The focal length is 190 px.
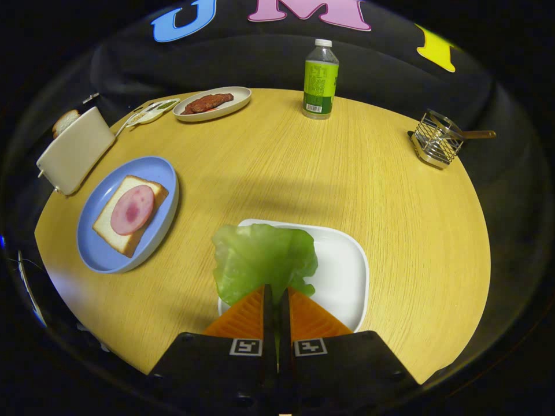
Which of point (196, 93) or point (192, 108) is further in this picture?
point (196, 93)

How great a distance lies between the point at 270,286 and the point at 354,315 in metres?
0.101

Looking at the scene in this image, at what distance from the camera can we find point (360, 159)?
0.933 ft

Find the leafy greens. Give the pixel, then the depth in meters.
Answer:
[259,260], 0.153 meters

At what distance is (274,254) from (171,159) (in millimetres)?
273

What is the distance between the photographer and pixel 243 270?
0.493ft

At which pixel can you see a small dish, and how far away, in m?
(153, 111), 0.409 m

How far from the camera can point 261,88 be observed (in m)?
0.522

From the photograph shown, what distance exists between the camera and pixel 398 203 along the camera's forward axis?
0.236m

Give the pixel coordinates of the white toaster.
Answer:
(74, 150)

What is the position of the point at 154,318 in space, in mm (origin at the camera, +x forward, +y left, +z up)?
(147, 143, -143)

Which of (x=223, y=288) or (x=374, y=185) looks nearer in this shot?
(x=223, y=288)

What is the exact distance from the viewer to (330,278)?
0.589ft

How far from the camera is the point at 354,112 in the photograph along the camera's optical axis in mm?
392

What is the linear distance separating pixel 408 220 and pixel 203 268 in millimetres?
273

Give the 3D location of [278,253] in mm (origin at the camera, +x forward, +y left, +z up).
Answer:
(156, -1, -44)

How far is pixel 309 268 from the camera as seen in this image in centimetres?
15.8

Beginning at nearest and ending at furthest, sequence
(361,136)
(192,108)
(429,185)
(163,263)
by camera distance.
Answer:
1. (163,263)
2. (429,185)
3. (361,136)
4. (192,108)

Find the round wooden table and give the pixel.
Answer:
[308, 173]

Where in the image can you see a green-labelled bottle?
(320, 78)

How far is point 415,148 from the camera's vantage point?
312 millimetres

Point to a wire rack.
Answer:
[439, 139]

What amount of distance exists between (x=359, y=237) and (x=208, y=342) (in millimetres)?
197
